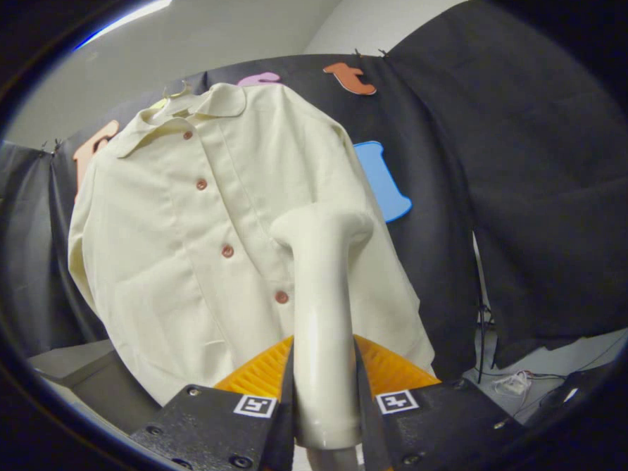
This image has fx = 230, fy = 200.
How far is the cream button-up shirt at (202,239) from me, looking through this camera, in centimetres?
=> The range from the camera to the cream button-up shirt at (202,239) is 24.2 cm.
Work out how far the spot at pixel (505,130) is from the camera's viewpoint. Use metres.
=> The spot at pixel (505,130) appears at a camera distance of 0.532 m.
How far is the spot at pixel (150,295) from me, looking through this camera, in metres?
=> From the viewpoint of this photo, the spot at pixel (150,295) is 0.211 m away.
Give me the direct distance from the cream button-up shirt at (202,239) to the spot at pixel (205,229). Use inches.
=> The estimated distance from the spot at pixel (205,229) to the cream button-up shirt at (202,239) is 0.6 in.
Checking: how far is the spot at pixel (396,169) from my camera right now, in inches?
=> The spot at pixel (396,169) appears at a camera distance of 29.2 in.
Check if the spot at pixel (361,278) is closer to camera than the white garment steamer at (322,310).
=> nope
